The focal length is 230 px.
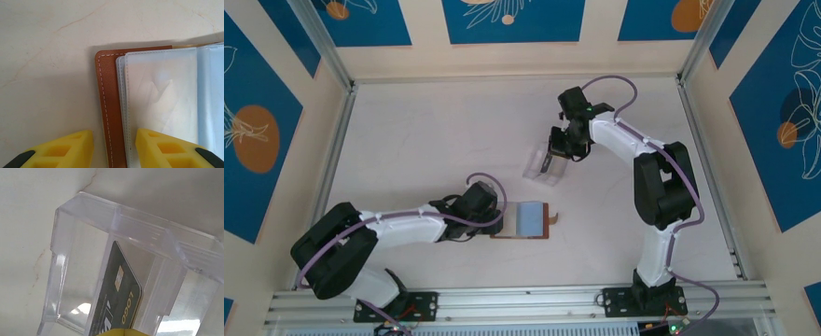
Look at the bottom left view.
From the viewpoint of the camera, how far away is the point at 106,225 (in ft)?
0.462

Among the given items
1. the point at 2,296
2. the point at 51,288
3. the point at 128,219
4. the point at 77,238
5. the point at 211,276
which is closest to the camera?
the point at 211,276

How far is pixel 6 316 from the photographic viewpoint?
219 mm

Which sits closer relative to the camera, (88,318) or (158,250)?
(158,250)

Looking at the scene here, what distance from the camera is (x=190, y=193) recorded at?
0.424 feet

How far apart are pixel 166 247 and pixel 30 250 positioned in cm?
11.1

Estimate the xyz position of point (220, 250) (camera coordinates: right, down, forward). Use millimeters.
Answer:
(62, -1, 130)

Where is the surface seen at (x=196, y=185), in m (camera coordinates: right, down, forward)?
(0.047, -0.037, 0.127)

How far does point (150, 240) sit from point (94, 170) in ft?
0.190

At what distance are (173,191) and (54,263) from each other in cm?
10.2

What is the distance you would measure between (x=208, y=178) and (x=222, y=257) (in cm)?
4.5

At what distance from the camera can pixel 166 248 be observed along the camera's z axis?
0.131 metres

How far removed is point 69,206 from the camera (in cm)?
16.0

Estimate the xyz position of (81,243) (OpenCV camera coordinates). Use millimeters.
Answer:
(-21, -6, 166)

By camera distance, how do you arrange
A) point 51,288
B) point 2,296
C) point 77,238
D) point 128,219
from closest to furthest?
point 128,219 < point 77,238 < point 51,288 < point 2,296

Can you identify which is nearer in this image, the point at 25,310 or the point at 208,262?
the point at 208,262

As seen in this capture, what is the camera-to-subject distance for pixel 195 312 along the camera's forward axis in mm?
139

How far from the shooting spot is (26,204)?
6.98 inches

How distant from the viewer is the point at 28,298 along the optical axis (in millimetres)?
201

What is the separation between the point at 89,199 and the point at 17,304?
0.388 ft

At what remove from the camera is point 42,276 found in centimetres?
18.8

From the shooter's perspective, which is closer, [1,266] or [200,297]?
[200,297]

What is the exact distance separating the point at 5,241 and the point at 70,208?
0.239 feet
